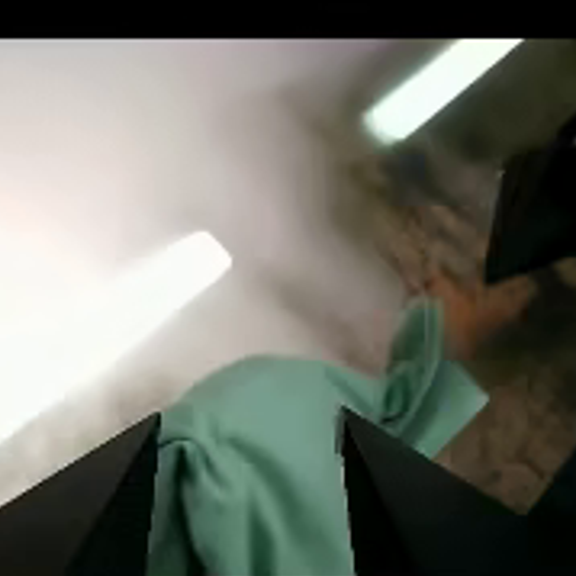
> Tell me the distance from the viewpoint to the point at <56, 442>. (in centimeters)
46.5
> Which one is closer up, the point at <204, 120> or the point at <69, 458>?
point at <69, 458>
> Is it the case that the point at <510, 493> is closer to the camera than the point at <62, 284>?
No.
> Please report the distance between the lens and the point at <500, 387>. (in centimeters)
61.6
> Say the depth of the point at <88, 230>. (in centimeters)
52.9
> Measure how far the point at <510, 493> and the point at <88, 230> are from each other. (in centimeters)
36.7
